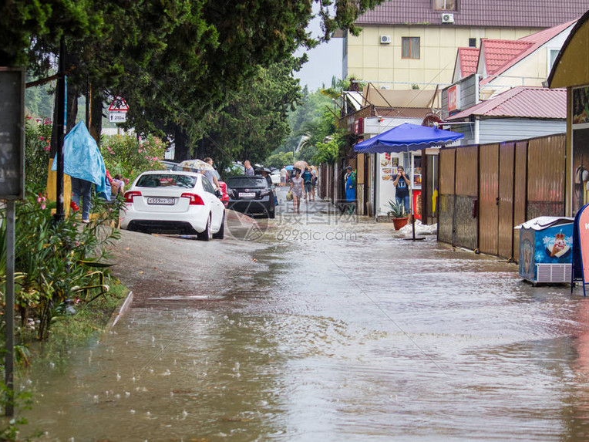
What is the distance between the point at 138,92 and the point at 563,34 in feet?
64.5

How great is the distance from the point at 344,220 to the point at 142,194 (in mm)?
14248

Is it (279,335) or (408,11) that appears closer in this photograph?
(279,335)

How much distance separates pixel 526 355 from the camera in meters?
7.56

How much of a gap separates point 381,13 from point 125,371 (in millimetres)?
51919

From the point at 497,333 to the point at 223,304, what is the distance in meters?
3.52

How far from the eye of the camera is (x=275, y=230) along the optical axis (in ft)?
81.8

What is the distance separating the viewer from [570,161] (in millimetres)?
13536

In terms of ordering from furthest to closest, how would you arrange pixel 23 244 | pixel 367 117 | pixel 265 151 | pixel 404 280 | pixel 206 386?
pixel 265 151
pixel 367 117
pixel 404 280
pixel 23 244
pixel 206 386

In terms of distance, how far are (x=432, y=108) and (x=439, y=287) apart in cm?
2291

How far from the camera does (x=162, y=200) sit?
18.2 metres

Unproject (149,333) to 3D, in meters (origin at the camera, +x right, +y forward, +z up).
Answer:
(-1.45, 8.40, -1.13)

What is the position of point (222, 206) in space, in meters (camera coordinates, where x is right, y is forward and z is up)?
(-1.78, 20.65, 0.36)

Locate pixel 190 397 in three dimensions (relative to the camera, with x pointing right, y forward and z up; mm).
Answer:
(-748, 5982, -1265)

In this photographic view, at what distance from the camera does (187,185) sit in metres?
18.6

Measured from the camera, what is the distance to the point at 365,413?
5654 millimetres

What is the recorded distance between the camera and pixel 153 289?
11.7m

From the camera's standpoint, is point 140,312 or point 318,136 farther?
point 318,136

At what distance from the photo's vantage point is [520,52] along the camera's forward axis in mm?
33932

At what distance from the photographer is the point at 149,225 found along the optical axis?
1819 cm

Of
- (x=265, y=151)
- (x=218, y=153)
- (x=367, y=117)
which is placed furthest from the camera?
(x=265, y=151)

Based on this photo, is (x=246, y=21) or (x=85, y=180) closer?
(x=246, y=21)

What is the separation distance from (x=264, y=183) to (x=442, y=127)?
7615 mm
